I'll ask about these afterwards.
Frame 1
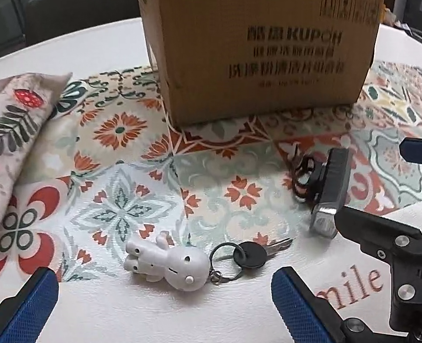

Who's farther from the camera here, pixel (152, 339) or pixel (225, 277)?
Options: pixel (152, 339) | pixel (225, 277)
pixel (225, 277)
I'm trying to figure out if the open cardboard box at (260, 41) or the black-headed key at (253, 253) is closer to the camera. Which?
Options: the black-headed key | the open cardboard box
the black-headed key
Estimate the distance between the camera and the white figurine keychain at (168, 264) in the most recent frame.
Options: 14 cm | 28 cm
14 cm
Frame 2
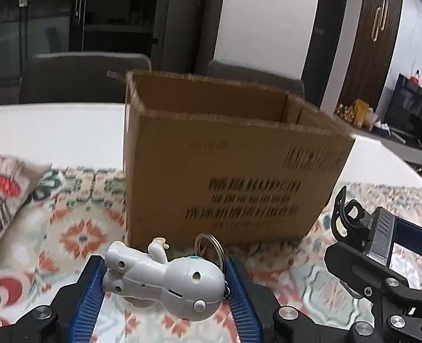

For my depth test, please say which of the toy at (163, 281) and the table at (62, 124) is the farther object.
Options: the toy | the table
the table
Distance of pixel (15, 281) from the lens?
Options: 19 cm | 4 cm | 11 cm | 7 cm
19 cm
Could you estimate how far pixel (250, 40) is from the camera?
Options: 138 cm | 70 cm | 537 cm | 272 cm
138 cm
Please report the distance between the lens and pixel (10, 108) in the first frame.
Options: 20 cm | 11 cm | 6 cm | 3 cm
20 cm
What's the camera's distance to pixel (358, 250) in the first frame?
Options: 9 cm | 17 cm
17 cm
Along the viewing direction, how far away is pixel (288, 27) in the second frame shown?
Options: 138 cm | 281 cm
138 cm
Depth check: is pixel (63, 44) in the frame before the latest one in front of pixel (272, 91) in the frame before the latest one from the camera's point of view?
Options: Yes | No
No
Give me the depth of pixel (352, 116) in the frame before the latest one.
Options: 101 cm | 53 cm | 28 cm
28 cm
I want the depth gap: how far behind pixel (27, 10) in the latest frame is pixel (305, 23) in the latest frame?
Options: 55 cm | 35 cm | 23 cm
35 cm
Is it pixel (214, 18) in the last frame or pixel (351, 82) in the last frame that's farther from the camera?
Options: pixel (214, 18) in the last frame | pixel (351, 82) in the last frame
pixel (351, 82) in the last frame
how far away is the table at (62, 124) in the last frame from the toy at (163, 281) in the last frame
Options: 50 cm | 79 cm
50 cm
